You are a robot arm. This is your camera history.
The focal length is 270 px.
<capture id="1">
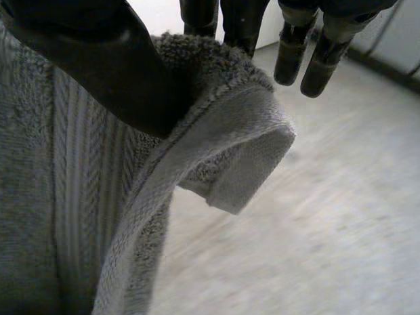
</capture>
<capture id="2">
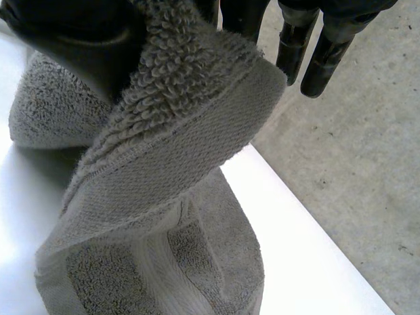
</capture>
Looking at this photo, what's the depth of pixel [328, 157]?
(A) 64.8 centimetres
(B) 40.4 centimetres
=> (A) 64.8 centimetres
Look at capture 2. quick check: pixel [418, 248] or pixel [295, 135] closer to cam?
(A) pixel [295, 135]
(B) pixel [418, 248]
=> (B) pixel [418, 248]
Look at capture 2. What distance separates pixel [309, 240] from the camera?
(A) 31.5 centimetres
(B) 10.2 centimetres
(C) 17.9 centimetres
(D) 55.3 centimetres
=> (D) 55.3 centimetres
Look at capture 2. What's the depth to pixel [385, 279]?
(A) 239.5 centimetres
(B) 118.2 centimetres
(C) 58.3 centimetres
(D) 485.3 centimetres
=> (C) 58.3 centimetres
